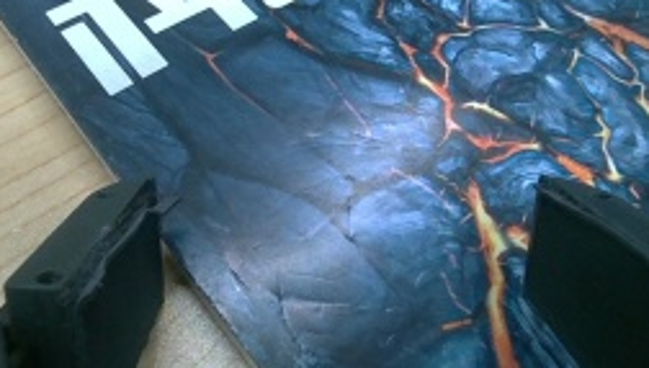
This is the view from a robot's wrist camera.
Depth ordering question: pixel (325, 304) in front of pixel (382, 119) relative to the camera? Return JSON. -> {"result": true}
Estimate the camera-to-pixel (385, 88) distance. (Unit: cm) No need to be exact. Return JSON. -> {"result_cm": 12}
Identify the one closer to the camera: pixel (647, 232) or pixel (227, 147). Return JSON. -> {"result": "pixel (647, 232)"}
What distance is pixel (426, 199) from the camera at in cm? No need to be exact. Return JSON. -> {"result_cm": 11}
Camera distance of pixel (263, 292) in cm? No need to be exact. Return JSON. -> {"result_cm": 10}
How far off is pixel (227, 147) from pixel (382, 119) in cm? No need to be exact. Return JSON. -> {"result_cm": 3}
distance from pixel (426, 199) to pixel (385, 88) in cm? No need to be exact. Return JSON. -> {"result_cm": 3}
